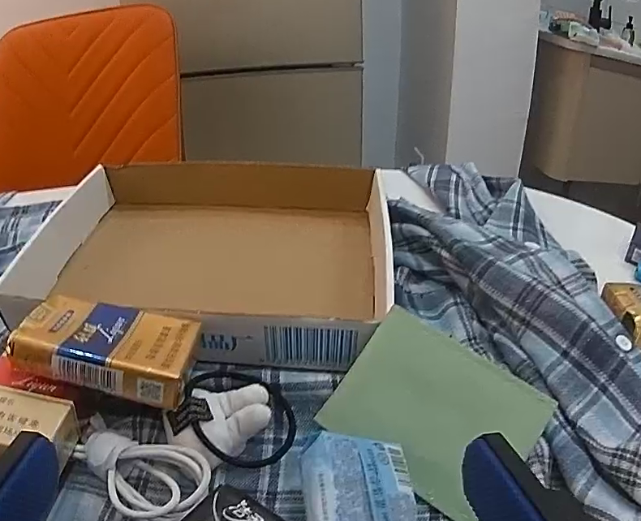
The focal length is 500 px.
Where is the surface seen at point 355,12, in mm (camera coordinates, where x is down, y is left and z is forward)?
(-541, -89, 996)

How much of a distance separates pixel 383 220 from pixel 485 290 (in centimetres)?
8.1

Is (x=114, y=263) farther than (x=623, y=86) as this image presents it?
No

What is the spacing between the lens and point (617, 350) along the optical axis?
0.792 ft

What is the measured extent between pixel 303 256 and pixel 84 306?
6.56 inches

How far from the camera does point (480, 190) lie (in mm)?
443

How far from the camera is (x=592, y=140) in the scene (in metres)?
1.287

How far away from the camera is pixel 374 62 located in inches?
62.10

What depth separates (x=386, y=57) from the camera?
1.572 metres

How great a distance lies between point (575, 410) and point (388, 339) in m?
0.109

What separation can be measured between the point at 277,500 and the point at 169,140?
0.528 meters

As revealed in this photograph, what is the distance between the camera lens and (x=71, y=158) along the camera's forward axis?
669mm

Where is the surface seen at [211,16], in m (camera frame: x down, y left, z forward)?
(-0.523, 0.218, 0.955)

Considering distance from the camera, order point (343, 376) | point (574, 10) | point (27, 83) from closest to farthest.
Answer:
point (343, 376)
point (27, 83)
point (574, 10)

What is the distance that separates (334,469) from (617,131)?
58.61 inches

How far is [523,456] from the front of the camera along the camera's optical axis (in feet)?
0.656

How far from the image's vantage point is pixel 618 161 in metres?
1.336

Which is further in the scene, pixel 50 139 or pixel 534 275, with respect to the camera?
pixel 50 139

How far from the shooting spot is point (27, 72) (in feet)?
2.061

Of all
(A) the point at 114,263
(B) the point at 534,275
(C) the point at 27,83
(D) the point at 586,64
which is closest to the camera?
(B) the point at 534,275

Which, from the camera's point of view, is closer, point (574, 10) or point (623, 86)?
point (623, 86)

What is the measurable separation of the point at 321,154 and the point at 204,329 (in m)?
0.959

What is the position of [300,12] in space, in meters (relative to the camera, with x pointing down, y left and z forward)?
(-0.533, 0.030, 0.980)
